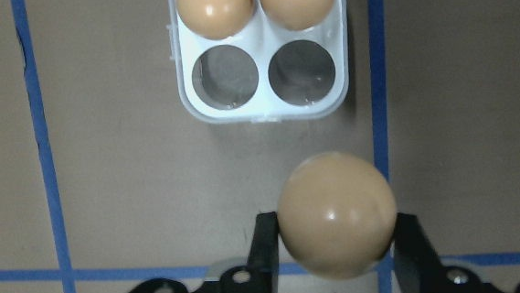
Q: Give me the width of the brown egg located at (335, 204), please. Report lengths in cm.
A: It's about 4.1 centimeters across.
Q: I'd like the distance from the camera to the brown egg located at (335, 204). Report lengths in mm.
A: That's 139 millimeters.
